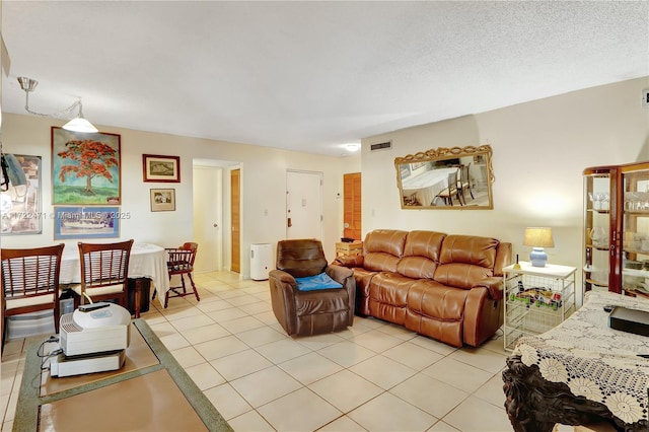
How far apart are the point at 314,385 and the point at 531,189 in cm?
291

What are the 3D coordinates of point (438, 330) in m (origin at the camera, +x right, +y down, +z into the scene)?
(1.09, 1.09, 3.19)

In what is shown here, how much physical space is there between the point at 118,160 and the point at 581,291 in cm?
561

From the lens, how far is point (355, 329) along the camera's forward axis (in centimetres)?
363

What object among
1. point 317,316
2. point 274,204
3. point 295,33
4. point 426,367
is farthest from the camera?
point 274,204

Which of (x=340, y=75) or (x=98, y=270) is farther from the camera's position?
(x=98, y=270)

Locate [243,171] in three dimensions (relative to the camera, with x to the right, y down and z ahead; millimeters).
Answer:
(-1397, -764, 5801)

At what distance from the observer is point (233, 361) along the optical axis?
2879 millimetres

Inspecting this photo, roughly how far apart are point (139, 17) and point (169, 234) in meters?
3.52

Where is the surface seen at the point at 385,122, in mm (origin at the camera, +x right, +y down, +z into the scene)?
(784, -1199, 4277)

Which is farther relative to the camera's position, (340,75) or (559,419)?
(340,75)

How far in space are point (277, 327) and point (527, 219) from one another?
293 centimetres

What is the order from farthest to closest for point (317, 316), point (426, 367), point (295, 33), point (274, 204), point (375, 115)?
1. point (274, 204)
2. point (375, 115)
3. point (317, 316)
4. point (426, 367)
5. point (295, 33)

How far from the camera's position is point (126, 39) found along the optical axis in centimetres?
226

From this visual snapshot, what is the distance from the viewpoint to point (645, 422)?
1.07m

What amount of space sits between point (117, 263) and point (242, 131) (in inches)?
93.6

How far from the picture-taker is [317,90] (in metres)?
3.17

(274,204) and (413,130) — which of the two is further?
(274,204)

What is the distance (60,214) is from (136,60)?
2.70 m

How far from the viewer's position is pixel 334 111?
379 cm

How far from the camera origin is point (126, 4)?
6.21 feet

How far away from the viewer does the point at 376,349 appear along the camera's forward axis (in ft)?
10.3

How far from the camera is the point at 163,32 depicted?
7.14 ft
